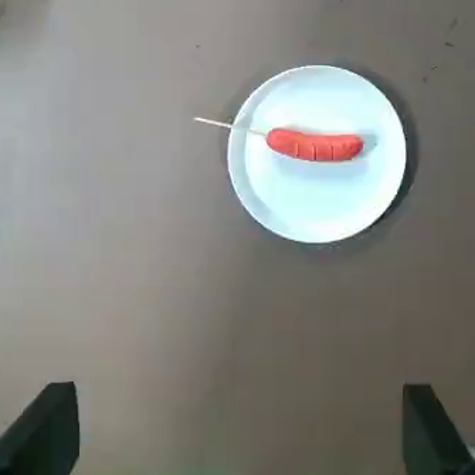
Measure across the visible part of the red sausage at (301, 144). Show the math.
True size ≈ 10.0 cm
Endpoints: (265, 141), (362, 150)
Apparent size = √((362 − 265)² + (150 − 141)²) = 97 px
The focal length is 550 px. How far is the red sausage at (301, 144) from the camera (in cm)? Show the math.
Depth = focal length × true size / apparent size = 550 × 10.0 / 97 = 56.7 cm
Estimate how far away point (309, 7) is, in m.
0.56
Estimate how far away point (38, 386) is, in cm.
64.6
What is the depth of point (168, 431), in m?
0.65
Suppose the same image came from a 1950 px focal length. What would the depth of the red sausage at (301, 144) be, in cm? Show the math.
Depth = focal length × true size / apparent size = 1950 × 10.0 / 97 = 201.0 cm
